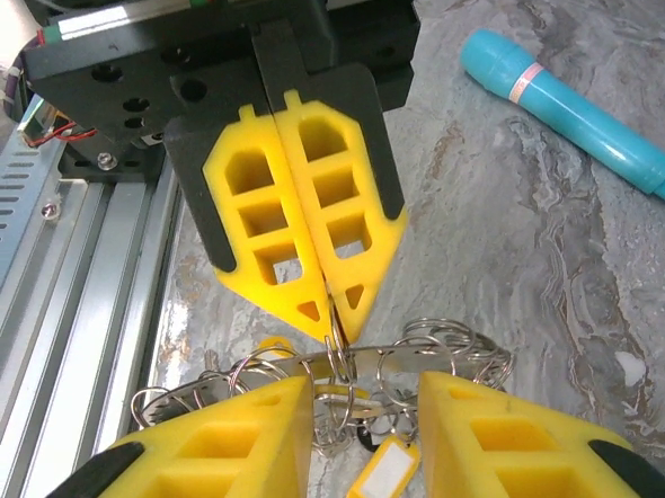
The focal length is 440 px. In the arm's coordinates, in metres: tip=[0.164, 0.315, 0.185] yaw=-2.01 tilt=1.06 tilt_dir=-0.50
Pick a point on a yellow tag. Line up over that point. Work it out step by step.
Yellow tag: at (383, 472)
Spot straight below the gripper: (333, 482)
Error right in the picture ≈ 0.027 m
Error up in the picture ≈ 0.004 m
Picture right, in the arm's axes = (cos(yaw), sin(yaw)) = (cos(-2.01), sin(-2.01)) = (-0.425, -0.905)
Picture up, in the arm's axes = (-sin(yaw), cos(yaw)) = (0.905, -0.425)
Move = error right * picture right + error up * picture up = 0.027 * (-0.425, -0.905) + 0.004 * (0.905, -0.425) = (-0.008, -0.026) m
New position = tip + move = (0.164, 0.315) + (-0.008, -0.026) = (0.156, 0.289) m
Distance to move = sqrt((-0.008)^2 + (-0.026)^2) = 0.027 m
Lined up already (within 0.02 m)? 0.027 >= 0.02, so no
